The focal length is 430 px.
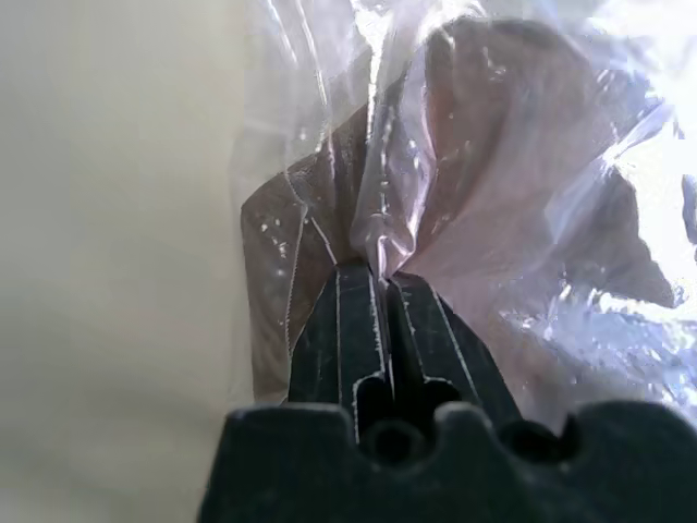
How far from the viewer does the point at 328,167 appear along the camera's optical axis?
0.10 meters

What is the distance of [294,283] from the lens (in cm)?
10.3

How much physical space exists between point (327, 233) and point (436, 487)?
6.5 cm

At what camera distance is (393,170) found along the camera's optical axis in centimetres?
10.0

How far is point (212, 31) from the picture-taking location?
11.4cm

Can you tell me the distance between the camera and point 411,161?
0.330ft

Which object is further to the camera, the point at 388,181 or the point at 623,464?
the point at 388,181

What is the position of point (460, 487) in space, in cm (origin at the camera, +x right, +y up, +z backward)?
(1.3, -2.5, -4.7)

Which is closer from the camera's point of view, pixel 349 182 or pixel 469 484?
pixel 469 484

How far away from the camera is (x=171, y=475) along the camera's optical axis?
10.4 cm

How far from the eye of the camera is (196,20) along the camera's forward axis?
11.4 centimetres

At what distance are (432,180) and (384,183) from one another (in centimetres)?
1.4

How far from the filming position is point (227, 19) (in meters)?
0.11

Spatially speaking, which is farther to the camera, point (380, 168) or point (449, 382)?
point (380, 168)

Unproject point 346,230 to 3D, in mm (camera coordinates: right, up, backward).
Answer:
(1, 8, -101)

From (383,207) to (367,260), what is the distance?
0.51 inches

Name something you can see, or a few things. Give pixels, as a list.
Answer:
- cap (496, 153)

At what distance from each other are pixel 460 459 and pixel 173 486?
0.08m
